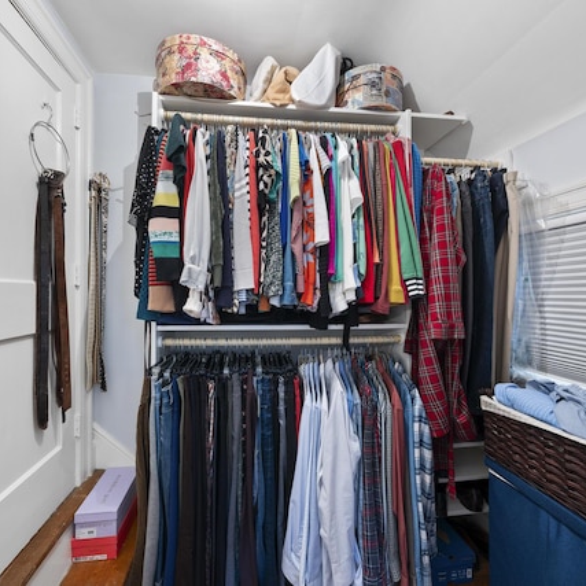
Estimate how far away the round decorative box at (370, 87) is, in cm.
126.9
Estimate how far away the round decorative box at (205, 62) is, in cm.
115.9
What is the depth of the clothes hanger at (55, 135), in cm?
120.2
